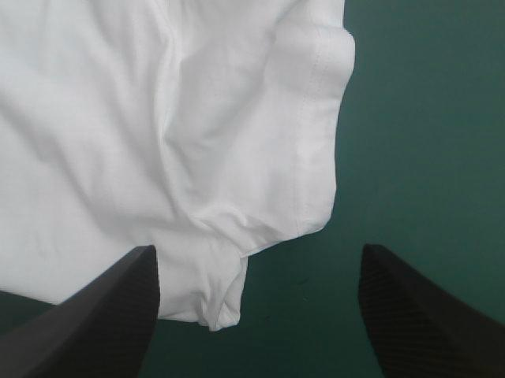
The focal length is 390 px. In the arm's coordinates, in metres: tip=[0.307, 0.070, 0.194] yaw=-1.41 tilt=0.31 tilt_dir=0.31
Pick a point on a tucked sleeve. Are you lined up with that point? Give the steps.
Tucked sleeve: pixel (308, 134)
Going straight down, the gripper lands at: (261, 215)
Offset right in the picture: about 0.026 m
Offset up in the picture: about 0.048 m
Picture right, in the arm's axes = (cos(yaw), sin(yaw)) = (cos(-1.41), sin(-1.41)) = (0.160, -0.987)
Picture up, in the arm's axes = (-sin(yaw), cos(yaw)) = (0.987, 0.160)
Move = offset right * picture right + offset up * picture up = 0.026 * (0.160, -0.987) + 0.048 * (0.987, 0.160) = (0.052, -0.018) m
Target = tip + move = (0.307, 0.070) + (0.052, -0.018) = (0.359, 0.052) m
Length of the move = sqrt(0.052^2 + (-0.018)^2) = 0.055 m
Lined up (within 0.02 m)? 0.055 >= 0.02, so no
